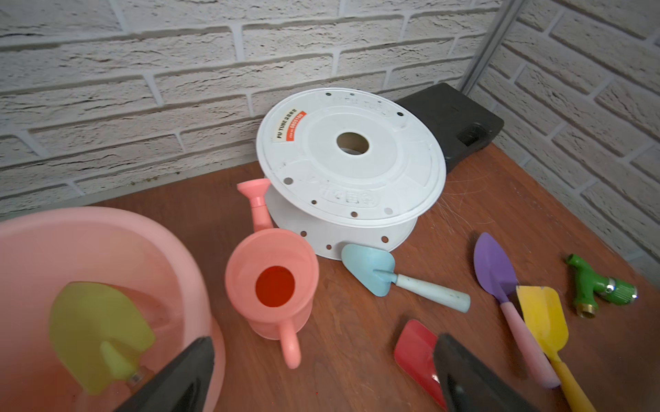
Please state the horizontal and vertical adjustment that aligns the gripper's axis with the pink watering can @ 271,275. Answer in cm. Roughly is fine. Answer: Move the gripper 6 centimetres to the left and 8 centimetres down.
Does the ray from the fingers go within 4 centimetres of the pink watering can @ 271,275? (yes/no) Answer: No.
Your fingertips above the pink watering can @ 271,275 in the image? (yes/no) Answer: No.
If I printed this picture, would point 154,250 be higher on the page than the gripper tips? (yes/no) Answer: Yes.
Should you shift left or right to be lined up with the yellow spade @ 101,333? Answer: From what I can see, left.
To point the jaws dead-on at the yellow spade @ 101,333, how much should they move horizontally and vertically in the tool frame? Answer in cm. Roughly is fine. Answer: To line the gripper up with the yellow spade @ 101,333 in its own frame, it should move 21 centimetres to the left and 10 centimetres down.
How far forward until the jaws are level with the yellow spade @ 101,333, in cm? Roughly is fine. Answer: Still 8 centimetres.
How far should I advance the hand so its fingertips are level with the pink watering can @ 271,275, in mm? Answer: About 125 millimetres, forward only.
